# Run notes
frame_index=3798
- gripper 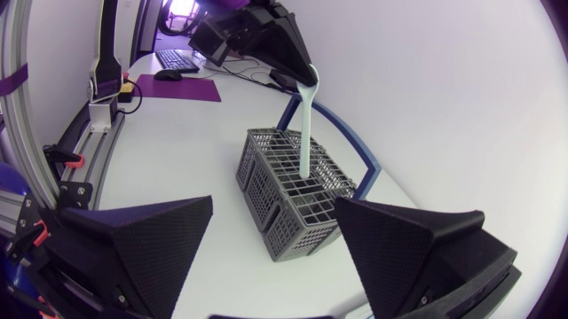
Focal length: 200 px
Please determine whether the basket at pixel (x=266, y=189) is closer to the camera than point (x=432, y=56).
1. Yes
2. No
1
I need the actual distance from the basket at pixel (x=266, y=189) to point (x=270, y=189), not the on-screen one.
1.2 centimetres
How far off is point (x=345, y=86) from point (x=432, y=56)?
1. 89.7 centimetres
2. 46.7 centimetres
2
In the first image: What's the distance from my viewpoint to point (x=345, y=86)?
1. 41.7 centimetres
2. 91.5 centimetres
2
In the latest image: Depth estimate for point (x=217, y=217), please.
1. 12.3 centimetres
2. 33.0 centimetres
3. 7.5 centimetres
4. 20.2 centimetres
2
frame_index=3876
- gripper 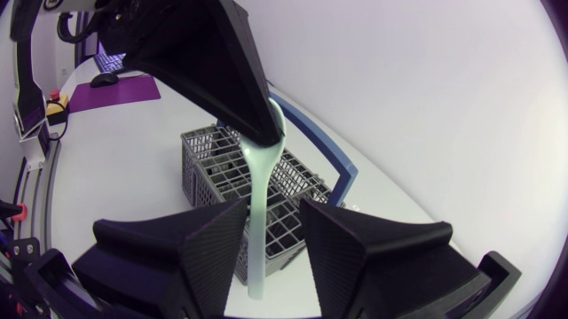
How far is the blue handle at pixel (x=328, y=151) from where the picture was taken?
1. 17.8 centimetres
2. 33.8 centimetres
1
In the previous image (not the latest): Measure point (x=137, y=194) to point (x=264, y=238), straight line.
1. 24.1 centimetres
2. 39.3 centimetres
1
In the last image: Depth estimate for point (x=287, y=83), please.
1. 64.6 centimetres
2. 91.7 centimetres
2
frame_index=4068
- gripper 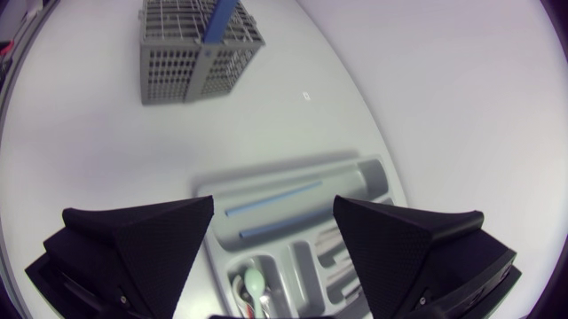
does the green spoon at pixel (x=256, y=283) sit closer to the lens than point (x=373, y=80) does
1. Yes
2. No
1
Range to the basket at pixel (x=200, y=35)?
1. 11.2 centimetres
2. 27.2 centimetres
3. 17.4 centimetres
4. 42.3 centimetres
3
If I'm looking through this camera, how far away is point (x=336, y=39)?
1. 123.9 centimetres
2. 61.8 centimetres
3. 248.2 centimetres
2
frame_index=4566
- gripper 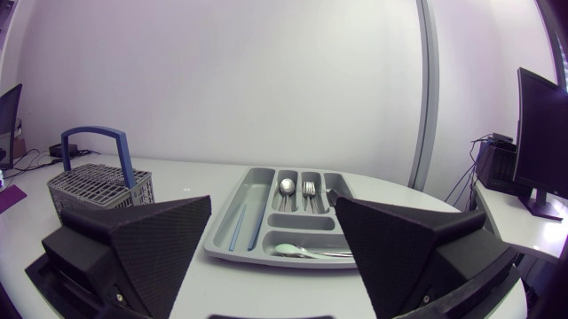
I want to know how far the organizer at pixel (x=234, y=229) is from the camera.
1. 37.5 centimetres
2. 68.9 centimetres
1
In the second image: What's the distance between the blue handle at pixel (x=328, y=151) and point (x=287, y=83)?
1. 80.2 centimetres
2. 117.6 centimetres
1
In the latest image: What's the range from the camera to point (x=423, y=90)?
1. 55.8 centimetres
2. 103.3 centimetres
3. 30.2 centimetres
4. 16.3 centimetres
1
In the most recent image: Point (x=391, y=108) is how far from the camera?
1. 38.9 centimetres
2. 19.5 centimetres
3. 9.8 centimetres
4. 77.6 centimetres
4
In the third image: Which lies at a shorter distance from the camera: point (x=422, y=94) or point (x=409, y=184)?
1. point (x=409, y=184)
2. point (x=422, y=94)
2
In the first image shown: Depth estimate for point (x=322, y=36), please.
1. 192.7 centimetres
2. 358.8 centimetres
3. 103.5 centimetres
3
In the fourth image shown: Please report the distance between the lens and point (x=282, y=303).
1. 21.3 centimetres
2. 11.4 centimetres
1
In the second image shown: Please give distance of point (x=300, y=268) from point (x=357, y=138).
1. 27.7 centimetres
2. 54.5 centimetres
2
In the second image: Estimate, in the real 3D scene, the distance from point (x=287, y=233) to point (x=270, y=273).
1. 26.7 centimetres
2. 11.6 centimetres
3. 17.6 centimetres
2
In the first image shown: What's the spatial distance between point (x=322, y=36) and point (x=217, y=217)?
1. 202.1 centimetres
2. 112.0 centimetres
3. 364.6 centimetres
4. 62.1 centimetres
2
